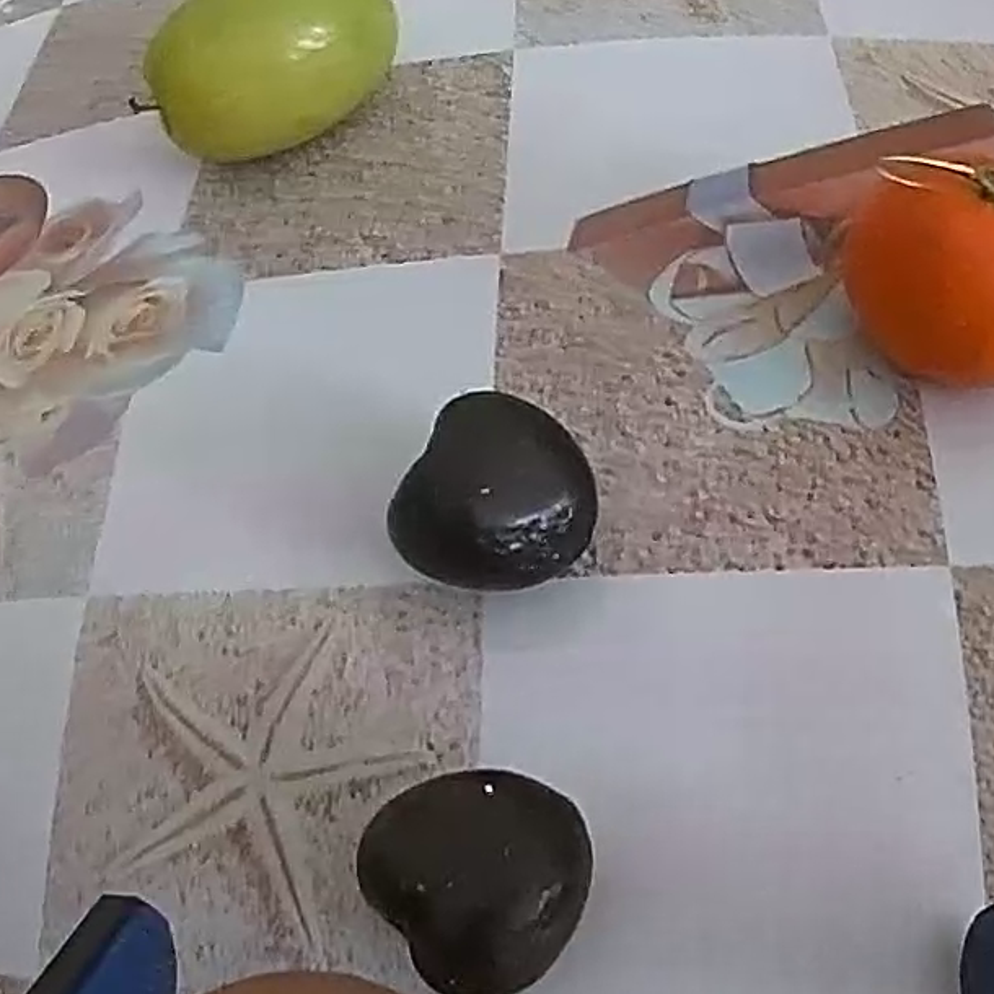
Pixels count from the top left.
* **true width of the dark plum:** 2.5 cm.
* **proximity winner the dark plum vs the green fruit:** The dark plum.
